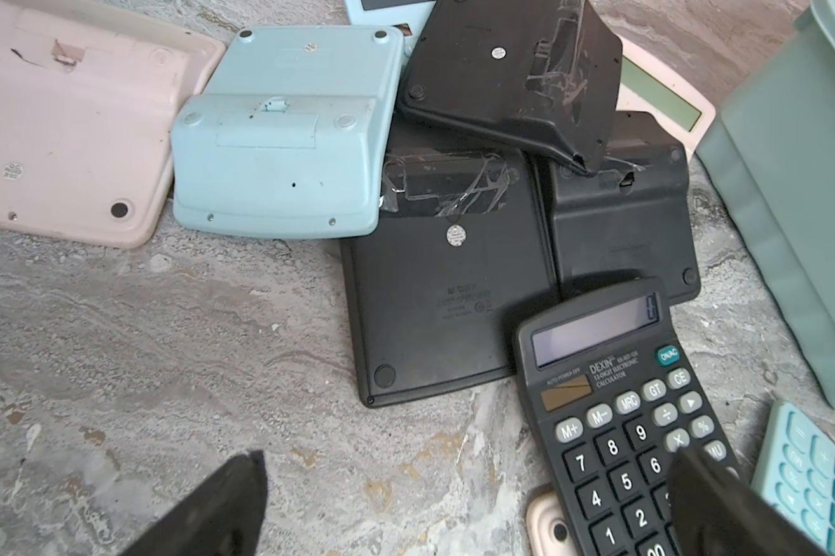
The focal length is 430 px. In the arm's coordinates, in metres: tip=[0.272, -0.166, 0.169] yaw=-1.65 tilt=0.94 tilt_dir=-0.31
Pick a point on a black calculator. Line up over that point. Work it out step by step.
Black calculator: pixel (615, 404)
Going straight down, the gripper lands at: (383, 449)
Offset right in the image ≈ 0.129 m
Offset up in the image ≈ 0.020 m
Image right, in the arm's axes = (cos(yaw), sin(yaw)) = (cos(-1.65), sin(-1.65)) = (-0.079, -0.997)
Image up, in the arm's axes = (-sin(yaw), cos(yaw)) = (0.997, -0.079)
Move = offset right · image right + offset up · image up = 0.129 · (-0.079, -0.997) + 0.020 · (0.997, -0.079) = (0.010, -0.130) m
Target = tip + move = (0.272, -0.166) + (0.010, -0.130) = (0.282, -0.296) m
Length of the move = √(0.010² + (-0.130)²) = 0.130 m
Lined up already (within 0.02 m)? 0.130 ≥ 0.02, so no
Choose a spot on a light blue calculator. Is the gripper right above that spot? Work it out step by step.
Light blue calculator: pixel (280, 137)
Going straight down, the gripper lands at: (383, 449)
Offset right in the image ≈ -0.070 m
Offset up in the image ≈ 0.140 m
Image right, in the arm's axes = (cos(yaw), sin(yaw)) = (cos(-1.65), sin(-1.65)) = (-0.079, -0.997)
Image up, in the arm's axes = (-sin(yaw), cos(yaw)) = (0.997, -0.079)
Move = offset right · image right + offset up · image up = -0.070 · (-0.079, -0.997) + 0.140 · (0.997, -0.079) = (0.145, 0.059) m
Target = tip + move = (0.272, -0.166) + (0.145, 0.059) = (0.417, -0.107) m
Length of the move = √(0.145² + 0.059²) = 0.157 m
Lined up (within 0.02 m)? 0.157 ≥ 0.02, so no
